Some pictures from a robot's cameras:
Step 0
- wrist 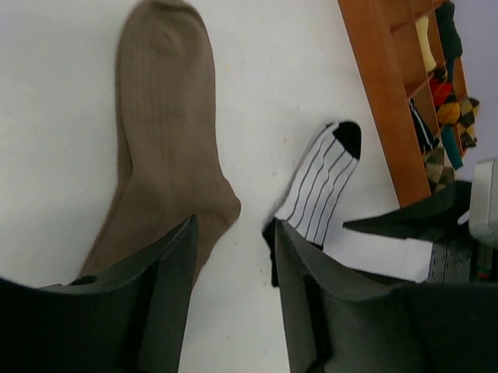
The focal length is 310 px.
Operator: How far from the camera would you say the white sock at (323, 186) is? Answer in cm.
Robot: 34.9 cm
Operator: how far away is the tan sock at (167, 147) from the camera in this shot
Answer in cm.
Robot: 22.8 cm
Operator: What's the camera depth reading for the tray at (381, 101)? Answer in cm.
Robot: 41.0 cm
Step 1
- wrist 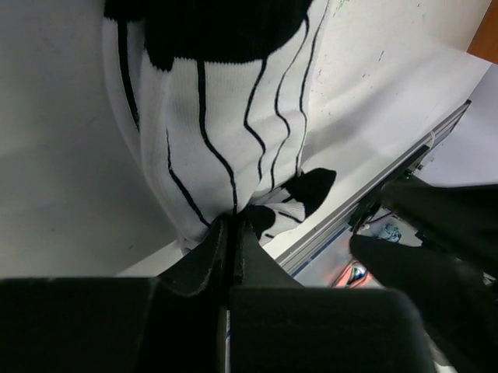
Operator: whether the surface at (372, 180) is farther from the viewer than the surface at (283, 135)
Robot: yes
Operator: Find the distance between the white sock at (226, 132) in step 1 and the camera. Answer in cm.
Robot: 9.9 cm
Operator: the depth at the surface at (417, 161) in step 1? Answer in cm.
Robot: 48.3 cm
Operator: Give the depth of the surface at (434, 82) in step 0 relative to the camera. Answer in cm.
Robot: 45.5 cm
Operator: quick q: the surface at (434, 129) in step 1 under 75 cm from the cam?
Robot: yes
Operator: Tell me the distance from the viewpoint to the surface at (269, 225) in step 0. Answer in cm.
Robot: 29.5 cm
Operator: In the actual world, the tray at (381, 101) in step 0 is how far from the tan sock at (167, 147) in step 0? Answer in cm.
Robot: 31.4 cm
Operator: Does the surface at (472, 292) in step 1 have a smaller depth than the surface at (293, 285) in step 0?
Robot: no
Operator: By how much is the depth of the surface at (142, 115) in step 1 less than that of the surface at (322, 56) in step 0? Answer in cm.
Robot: 27.5 cm
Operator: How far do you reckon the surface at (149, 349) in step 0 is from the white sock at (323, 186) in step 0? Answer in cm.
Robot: 29.6 cm
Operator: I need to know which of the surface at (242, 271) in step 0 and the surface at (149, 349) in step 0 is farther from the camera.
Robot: the surface at (242, 271) in step 0
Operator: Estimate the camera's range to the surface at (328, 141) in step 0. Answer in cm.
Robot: 33.9 cm
